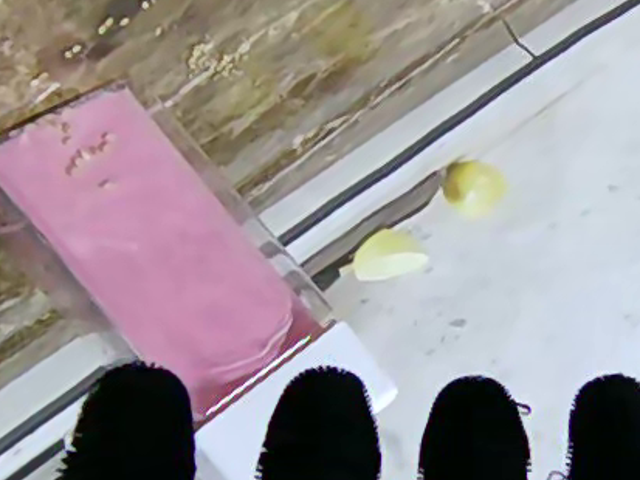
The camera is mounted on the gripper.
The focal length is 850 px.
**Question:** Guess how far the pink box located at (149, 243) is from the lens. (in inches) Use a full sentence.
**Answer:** From the viewpoint of this photo, the pink box located at (149, 243) is 10.8 inches away.

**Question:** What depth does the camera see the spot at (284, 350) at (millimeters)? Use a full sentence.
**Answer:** The distance from the camera to the spot at (284, 350) is 266 millimeters.

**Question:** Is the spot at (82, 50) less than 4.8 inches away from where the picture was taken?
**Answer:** No

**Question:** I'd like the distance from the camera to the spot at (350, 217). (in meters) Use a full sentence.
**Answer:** The distance between the lens and the spot at (350, 217) is 0.544 meters.

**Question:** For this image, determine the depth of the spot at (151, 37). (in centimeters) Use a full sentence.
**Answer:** The spot at (151, 37) appears at a camera distance of 28.1 centimeters.

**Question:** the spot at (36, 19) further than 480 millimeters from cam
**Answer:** No

